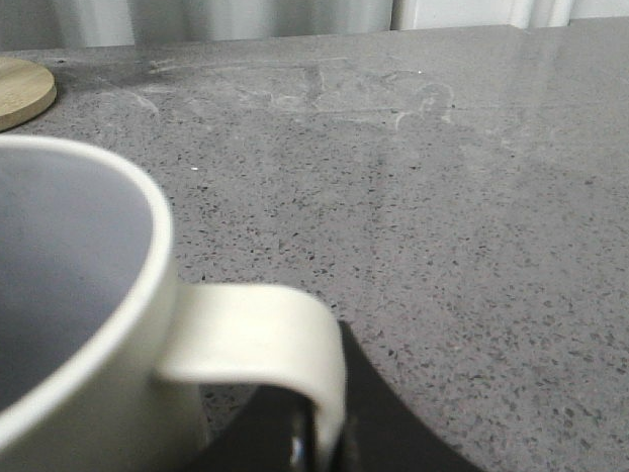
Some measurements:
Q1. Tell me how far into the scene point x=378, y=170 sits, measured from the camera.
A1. 0.29m

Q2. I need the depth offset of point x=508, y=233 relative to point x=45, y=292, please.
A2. 0.13m

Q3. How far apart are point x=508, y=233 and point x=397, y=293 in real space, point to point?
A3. 0.07m

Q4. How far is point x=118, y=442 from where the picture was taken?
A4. 0.07m

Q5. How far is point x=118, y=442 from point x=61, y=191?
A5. 0.06m

